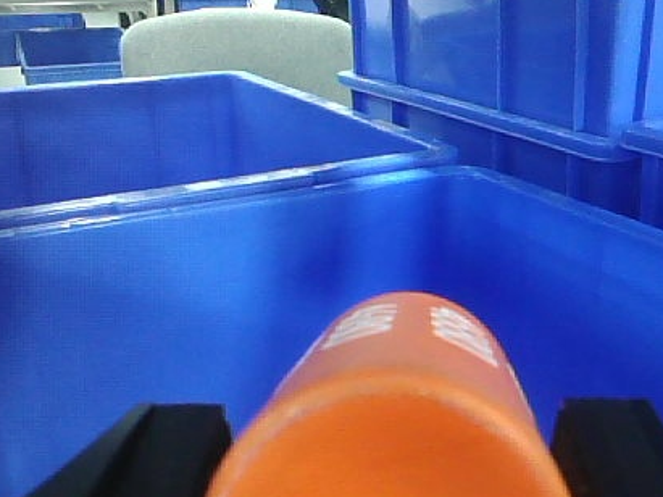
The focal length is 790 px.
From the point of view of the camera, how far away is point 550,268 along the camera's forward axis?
1.467 ft

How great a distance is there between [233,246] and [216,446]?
14.34 inches

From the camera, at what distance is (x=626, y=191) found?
596mm

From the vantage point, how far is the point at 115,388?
455mm

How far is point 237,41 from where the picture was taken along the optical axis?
58.33 inches

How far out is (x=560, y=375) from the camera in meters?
0.450

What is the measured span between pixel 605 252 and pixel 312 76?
114.5 cm

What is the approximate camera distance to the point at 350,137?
63.1cm

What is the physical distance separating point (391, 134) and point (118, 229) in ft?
0.736

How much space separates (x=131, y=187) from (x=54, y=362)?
0.466 metres

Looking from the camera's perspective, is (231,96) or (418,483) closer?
(418,483)

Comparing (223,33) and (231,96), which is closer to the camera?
(231,96)

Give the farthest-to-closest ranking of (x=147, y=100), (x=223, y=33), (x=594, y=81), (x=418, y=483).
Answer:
(x=223, y=33)
(x=147, y=100)
(x=594, y=81)
(x=418, y=483)

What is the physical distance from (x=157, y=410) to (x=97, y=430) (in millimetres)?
366

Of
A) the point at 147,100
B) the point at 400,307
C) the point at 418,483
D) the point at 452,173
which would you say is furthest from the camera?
the point at 147,100

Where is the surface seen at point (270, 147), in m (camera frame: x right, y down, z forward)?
(-0.061, -0.100, 0.785)

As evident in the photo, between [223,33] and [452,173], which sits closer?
[452,173]

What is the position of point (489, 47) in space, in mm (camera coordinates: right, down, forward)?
(145, -185, 721)

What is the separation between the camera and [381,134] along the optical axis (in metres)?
0.588

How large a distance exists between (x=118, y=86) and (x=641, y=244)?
2.027 ft

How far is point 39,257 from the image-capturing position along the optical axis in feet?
1.376

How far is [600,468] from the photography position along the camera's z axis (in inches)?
3.64

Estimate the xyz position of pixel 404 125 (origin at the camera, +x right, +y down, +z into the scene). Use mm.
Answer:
(80, -138, 879)
